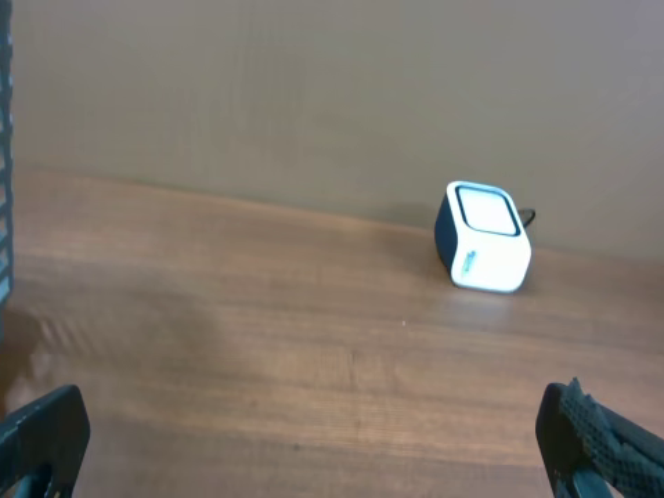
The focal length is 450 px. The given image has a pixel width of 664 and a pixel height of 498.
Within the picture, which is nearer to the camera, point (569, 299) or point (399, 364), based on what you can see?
point (399, 364)

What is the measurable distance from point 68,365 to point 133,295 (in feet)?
0.31

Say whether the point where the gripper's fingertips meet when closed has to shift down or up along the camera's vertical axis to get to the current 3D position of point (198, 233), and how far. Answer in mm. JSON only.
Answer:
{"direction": "up", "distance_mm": 52}

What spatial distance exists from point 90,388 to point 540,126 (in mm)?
603

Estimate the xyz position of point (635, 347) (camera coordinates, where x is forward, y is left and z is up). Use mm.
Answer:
(489, -325, -106)

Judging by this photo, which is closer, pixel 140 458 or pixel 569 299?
pixel 140 458

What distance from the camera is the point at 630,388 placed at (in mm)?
425

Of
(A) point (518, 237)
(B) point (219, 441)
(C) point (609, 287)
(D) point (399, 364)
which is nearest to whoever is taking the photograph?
(B) point (219, 441)

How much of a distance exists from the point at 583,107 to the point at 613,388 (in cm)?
37.2

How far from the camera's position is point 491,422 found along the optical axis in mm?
351

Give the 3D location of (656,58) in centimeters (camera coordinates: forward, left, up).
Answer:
(57.8, -40.9, 24.0)

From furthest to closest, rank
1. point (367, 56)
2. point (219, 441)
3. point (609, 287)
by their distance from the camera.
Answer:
point (609, 287) → point (367, 56) → point (219, 441)

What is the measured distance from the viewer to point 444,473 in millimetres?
302

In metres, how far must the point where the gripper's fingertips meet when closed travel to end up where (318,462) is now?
0.22

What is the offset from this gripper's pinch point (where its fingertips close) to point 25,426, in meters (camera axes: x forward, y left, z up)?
(-0.022, 0.047, 0.004)

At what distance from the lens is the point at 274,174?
2.051 ft

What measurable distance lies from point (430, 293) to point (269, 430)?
262 millimetres

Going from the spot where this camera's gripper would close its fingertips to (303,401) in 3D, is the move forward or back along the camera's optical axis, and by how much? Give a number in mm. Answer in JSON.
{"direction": "forward", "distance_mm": 236}

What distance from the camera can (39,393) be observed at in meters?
0.29

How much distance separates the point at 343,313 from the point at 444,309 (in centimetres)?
11.7

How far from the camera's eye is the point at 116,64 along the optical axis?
0.55 metres

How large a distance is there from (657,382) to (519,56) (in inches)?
15.76

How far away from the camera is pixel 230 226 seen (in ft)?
1.79

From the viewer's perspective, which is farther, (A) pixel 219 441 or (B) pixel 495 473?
(B) pixel 495 473

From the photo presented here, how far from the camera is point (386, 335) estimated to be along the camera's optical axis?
1.379 ft

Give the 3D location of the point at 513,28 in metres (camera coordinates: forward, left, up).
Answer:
(0.553, -0.222, 0.269)

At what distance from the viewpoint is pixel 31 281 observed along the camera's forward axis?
38.4cm
